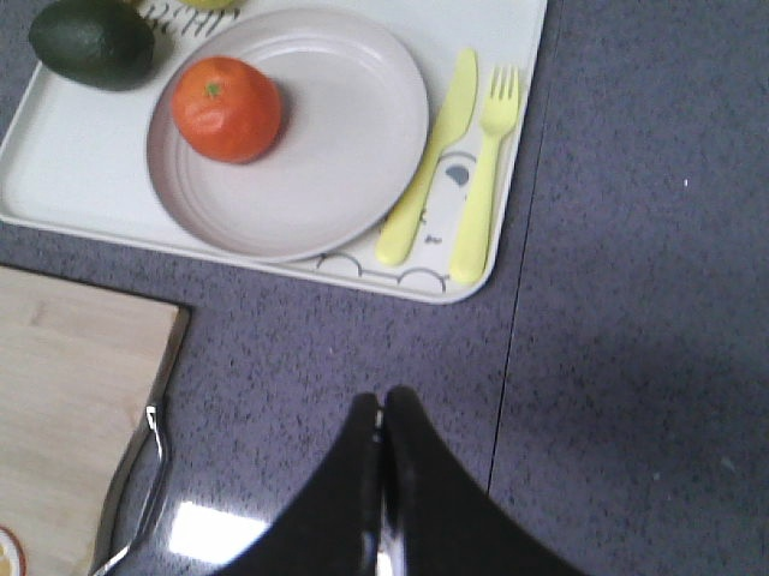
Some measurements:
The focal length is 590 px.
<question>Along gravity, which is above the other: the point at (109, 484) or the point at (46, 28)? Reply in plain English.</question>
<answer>It's the point at (46, 28).</answer>
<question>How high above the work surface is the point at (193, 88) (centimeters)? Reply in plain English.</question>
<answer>It's 5.9cm up.</answer>
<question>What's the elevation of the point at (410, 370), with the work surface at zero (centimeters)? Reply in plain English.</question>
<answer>It's 0.0cm up.</answer>
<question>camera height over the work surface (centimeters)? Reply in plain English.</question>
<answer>The camera is at 37.0cm.</answer>
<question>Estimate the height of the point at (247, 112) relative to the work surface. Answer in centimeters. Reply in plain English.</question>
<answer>It's 5.0cm up.</answer>
